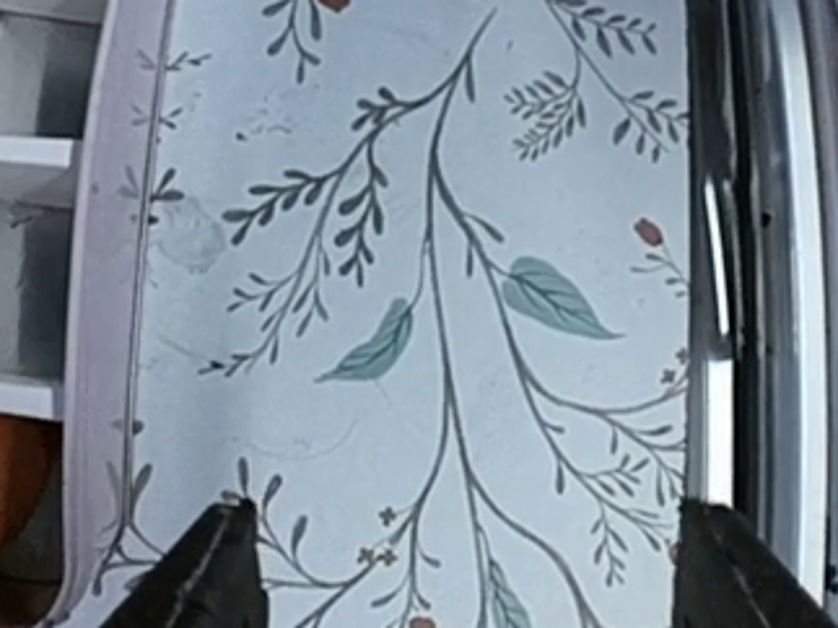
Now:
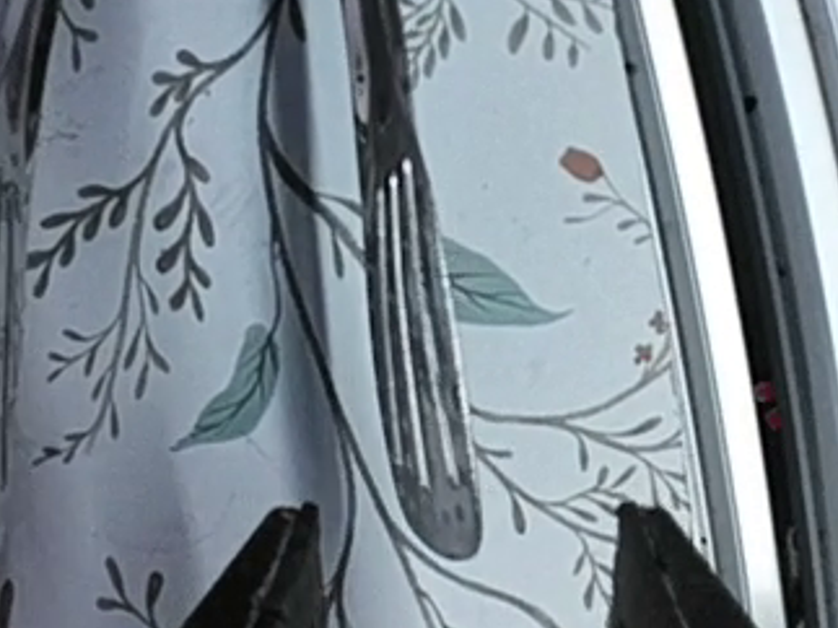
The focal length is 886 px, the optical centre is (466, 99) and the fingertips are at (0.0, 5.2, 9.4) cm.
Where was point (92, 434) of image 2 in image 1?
[254, 357]
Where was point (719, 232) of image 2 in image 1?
[732, 304]
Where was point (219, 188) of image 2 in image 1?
[393, 193]
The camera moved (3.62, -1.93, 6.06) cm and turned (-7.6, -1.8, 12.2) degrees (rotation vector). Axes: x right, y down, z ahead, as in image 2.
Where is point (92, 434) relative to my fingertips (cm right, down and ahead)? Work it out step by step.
In image 1: (254, 357)
Lens distortion: too large to triangulate
Estimated depth ≈ 14.5 cm
Right of the camera ≈ -6.9 cm
Down from the camera ≈ 6.2 cm
Offset = (right, down, depth) - fingertips = (-6.9, 6.2, 14.5) - (0.0, 5.2, 9.4) = (-6.9, 1.0, 5.1) cm
Between the fingers? no
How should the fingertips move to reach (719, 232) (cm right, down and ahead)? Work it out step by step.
In image 1: (732, 304)
Lens distortion: large, but it mostly cancels out here
Without the rotation = (732, 304) rotated by (7.6, 1.8, -12.2) degrees = (782, 123)
Parallax in y = 123 - 232 = -109 px
Pixels from centre = 123 - 99 = 24 px
Depth = (focal length × move down - pixels from centre × move ahead) / parallax = (886 × (-1.93) - 24 × 6.06) / (-109) = (-1709.98 - 145.44) / (-109) = -1855.42 / (-109) = 17.0 cm
Right of the camera ≈ 5.1 cm
Down from the camera ≈ 2.6 cm
Offset = (right, down, depth) - fingertips = (5.1, 2.6, 17.0) - (0.0, 5.2, 9.4) = (5.1, -2.6, 7.6) cm
Between the fingers? no
